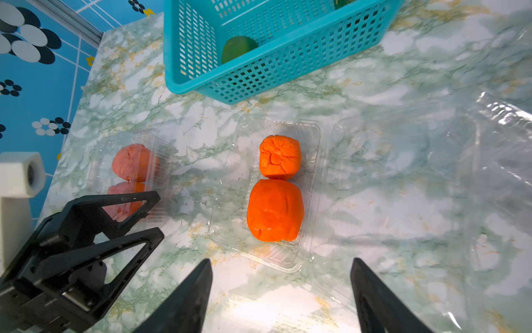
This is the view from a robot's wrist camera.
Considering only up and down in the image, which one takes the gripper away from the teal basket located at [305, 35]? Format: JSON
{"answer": "down"}
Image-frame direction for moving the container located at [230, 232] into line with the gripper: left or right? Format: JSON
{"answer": "right"}
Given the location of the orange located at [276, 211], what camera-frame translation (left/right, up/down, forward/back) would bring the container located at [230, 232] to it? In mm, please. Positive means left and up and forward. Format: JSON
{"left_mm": -72, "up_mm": 51, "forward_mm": -78}
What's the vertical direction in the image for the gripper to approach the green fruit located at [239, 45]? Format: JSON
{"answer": "up"}
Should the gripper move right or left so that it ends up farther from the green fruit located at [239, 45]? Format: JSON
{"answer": "right"}
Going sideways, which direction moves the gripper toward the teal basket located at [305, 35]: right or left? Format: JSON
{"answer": "right"}
